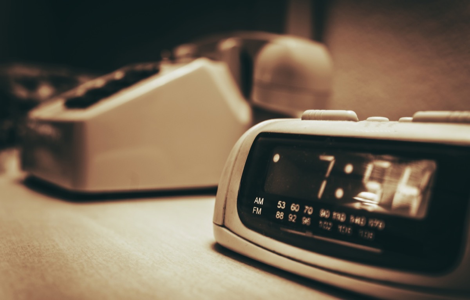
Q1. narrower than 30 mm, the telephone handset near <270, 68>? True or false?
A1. false

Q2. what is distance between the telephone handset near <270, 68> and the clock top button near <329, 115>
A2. 0.135 m

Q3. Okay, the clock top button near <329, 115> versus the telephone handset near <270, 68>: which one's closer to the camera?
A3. the clock top button

